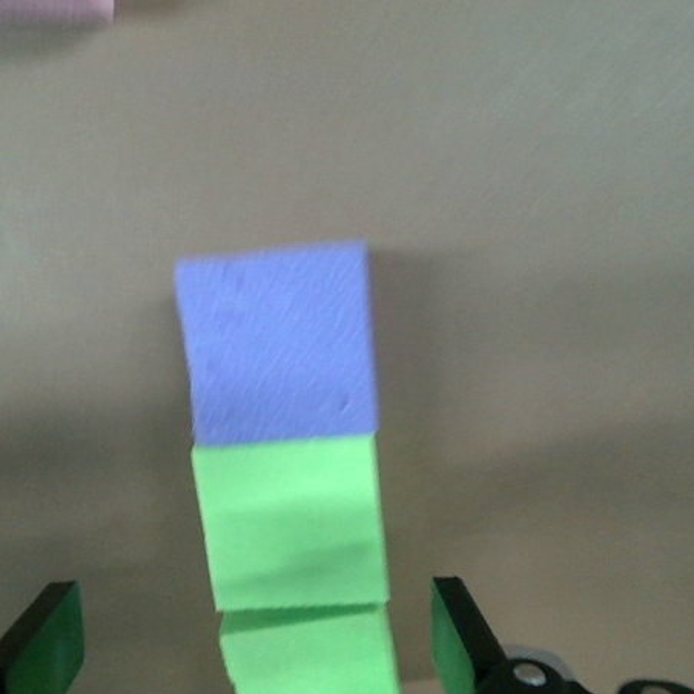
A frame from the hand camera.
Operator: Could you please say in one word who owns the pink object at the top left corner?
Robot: Unknown
Operator: how far to strafe and how far to raise or lower to aim at the purple block located at column 277, row 343
Report lengths in centimeters. Round it. Format: JSON Use signs: + is right and up.
Robot: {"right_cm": 0, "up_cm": 7}
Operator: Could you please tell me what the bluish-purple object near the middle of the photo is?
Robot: It looks like a block with a lightly textured surface.
Operator: How far is the green block located at column 289, row 522 in front of your fingers, counting only the direction they point, in centimeters? Round it. Format: JSON
Robot: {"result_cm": 4}
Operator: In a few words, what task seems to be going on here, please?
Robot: Possibly stacking or arranging blocks.
